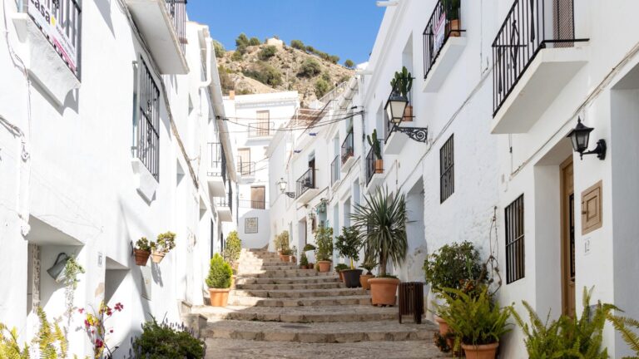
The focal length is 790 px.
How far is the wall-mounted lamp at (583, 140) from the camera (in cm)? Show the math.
Edges: (572, 128), (603, 160)
Actual size ≈ 32.1 cm
Size in the image = sqrt((603 - 572)^2 + (160 - 128)^2) = 45 px
Depth = focal length * actual size / size in the image = 790 * 32.1 / 45 = 563.5 cm
